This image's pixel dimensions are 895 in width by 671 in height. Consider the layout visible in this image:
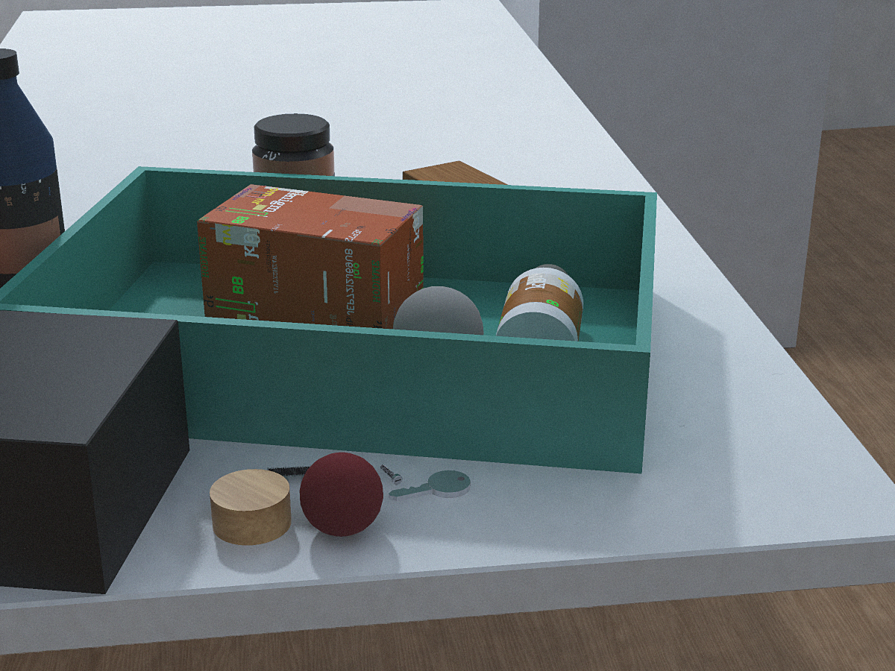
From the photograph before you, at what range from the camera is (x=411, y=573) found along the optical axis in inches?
26.68

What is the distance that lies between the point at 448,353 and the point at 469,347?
0.040ft

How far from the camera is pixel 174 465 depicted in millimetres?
757

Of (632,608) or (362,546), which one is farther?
(632,608)

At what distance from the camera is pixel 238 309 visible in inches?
36.59

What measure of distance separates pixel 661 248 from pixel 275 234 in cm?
33.0

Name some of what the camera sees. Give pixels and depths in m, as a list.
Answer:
- ball (341, 494): 0.682 m
- bolt (394, 476): 0.750 m

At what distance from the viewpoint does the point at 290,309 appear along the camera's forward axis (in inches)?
36.03

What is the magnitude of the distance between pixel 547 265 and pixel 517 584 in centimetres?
29.4

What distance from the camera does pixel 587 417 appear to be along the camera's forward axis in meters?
0.75

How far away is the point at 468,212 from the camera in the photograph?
0.98 metres

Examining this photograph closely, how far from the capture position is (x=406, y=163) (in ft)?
4.14

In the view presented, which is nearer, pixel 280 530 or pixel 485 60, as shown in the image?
pixel 280 530

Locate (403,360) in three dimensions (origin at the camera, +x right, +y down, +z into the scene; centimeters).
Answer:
(-2.4, 1.4, 75.5)

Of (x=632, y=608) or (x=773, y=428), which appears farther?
(x=632, y=608)

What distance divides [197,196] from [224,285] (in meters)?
0.11

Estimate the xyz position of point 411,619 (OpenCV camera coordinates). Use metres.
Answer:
(-0.018, 0.143, 0.688)

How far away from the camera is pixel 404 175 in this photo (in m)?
1.07
